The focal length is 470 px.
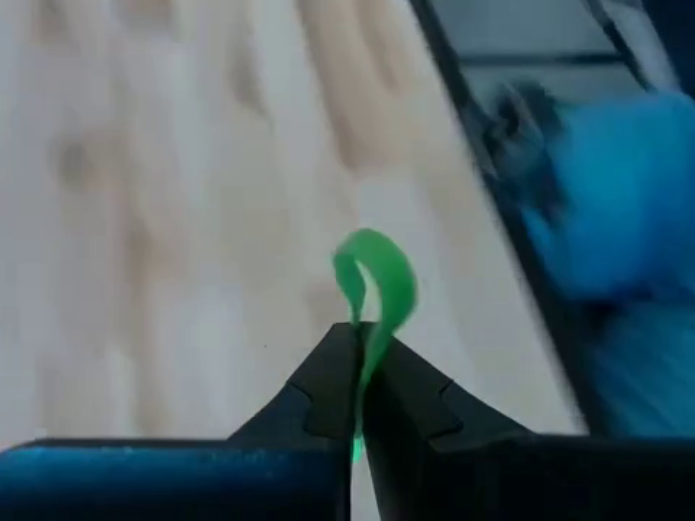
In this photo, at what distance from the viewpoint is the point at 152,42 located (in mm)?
301

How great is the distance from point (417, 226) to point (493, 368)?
0.093m

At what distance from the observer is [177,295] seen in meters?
0.237

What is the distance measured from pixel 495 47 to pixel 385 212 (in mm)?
1637

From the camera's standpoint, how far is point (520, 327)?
28.0 centimetres

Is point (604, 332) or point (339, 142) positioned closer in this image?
point (339, 142)

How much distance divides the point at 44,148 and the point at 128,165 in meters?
0.047

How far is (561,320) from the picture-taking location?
28.4 centimetres

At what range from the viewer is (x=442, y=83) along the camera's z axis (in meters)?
0.349

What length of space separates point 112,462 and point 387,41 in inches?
14.59

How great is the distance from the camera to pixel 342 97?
0.320 meters

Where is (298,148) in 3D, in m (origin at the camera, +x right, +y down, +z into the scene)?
(-0.031, -0.071, 0.294)

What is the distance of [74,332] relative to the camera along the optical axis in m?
0.217

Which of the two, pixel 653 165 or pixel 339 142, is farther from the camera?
pixel 653 165

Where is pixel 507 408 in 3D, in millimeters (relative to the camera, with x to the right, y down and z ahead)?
(85, 80, 257)

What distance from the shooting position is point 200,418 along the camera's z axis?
0.216 metres

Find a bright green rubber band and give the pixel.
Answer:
[374, 282]

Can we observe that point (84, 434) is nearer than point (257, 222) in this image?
Yes
